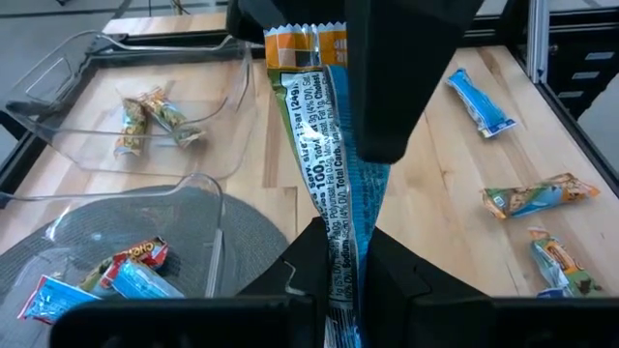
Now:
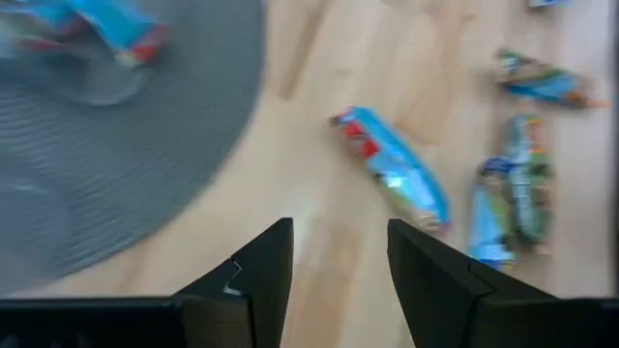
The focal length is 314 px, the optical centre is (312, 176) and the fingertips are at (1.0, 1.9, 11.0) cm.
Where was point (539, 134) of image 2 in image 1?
[562, 256]
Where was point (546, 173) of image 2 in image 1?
[596, 287]
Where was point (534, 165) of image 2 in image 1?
[579, 283]
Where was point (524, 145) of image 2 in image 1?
[557, 266]
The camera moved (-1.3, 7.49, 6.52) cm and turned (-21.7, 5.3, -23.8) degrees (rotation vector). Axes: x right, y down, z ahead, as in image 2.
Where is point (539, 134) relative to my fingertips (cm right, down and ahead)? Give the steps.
In image 1: (562, 256)
Lens distortion: small
With the camera's turn undone = (562, 256) rotated by (21.7, -5.3, 23.8) degrees = (480, 214)
Shift in y = 214 - 134 = 80 px
Pixels from centre = 214 - 176 = 38 px
Depth = (focal length * move down - pixels from centre * move ahead) / shift = (314 * 7.49 - 38 * 6.52) / 80 = (2351.86 - 247.76) / 80 = 2104.1 / 80 = 26.3 cm
Right of the camera ≈ 19.3 cm
Down from the camera ≈ -3.6 cm
Offset = (right, down, depth) - fingertips = (19.3, -3.6, 26.3) - (1.0, 1.9, 11.0) = (18.3, -5.5, 15.3) cm
Between the fingers? no
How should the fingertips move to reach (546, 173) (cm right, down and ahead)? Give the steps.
In image 1: (596, 287)
Lens distortion: small
With the camera's turn undone = (596, 287) rotated by (21.7, -5.3, 23.8) degrees = (488, 245)
Shift in y = 245 - 173 = 72 px
Pixels from centre = 245 - 176 = 69 px
Depth = (focal length * move down - pixels from centre * move ahead) / shift = (314 * 7.49 - 69 * 6.52) / 72 = (2351.86 - 449.88) / 72 = 1901.98 / 72 = 26.4 cm
Right of the camera ≈ 20.0 cm
Down from the camera ≈ -0.3 cm
Offset = (right, down, depth) - fingertips = (20.0, -0.3, 26.4) - (1.0, 1.9, 11.0) = (19.0, -2.2, 15.4) cm
Between the fingers? no
